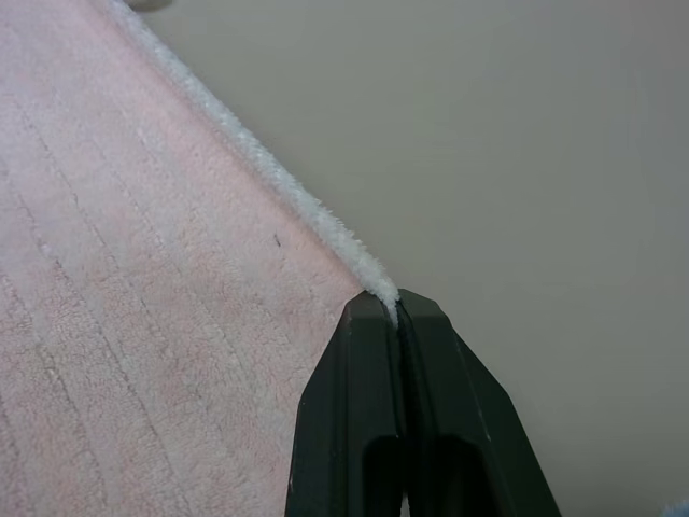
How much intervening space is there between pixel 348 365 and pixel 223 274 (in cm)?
4.9

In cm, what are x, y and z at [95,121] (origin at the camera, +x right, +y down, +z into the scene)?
(-7.3, -4.2, 12.4)

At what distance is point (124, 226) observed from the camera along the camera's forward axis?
108mm

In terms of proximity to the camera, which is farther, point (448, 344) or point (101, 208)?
point (101, 208)

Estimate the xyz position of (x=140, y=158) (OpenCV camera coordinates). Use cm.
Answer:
(-5.7, -2.9, 11.8)

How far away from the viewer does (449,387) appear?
6.5 centimetres

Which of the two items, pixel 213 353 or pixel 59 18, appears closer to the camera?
pixel 213 353

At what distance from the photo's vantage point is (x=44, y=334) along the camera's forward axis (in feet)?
0.315

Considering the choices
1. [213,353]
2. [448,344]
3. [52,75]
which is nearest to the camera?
[448,344]

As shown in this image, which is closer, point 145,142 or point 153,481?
point 153,481

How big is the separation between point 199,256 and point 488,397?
0.074 meters

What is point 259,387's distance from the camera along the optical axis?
0.308 feet

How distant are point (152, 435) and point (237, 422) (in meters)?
0.018

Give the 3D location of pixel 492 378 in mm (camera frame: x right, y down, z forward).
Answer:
(24, 19, 68)

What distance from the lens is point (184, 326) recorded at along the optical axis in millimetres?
99

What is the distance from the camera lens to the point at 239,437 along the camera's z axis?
0.291 feet

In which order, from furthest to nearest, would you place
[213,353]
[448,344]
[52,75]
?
[52,75], [213,353], [448,344]

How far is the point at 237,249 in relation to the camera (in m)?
0.107

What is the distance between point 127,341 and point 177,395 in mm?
18

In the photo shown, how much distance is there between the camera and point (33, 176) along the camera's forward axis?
0.374ft

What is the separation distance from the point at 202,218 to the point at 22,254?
0.150 feet

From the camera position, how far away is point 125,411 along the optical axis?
9.0 centimetres

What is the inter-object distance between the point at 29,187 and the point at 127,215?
0.030 meters
